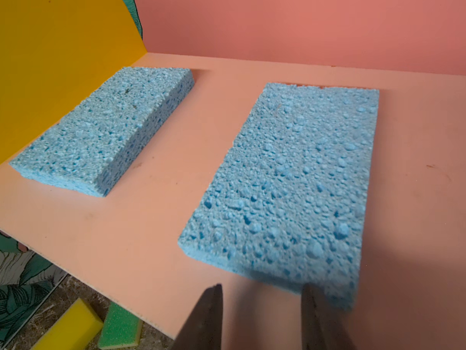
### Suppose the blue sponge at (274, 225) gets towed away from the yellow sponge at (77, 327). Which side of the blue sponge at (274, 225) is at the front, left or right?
right

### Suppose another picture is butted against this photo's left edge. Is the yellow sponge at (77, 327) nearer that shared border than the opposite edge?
yes

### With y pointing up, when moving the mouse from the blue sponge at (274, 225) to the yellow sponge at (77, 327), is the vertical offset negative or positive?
negative

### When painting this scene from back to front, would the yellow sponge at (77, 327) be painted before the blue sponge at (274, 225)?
yes

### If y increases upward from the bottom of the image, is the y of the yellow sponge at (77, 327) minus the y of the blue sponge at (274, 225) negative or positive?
negative

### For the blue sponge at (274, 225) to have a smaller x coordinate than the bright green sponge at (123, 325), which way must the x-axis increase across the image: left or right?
left

